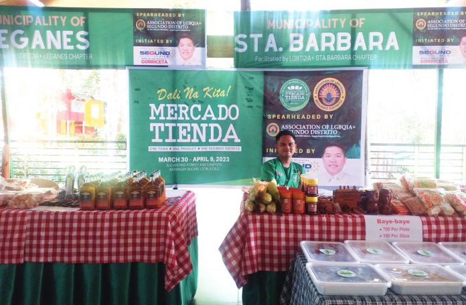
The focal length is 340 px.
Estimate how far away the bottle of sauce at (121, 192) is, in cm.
248.6
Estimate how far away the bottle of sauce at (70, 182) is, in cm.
280.7
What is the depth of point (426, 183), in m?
2.623
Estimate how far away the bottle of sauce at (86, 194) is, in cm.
247.1
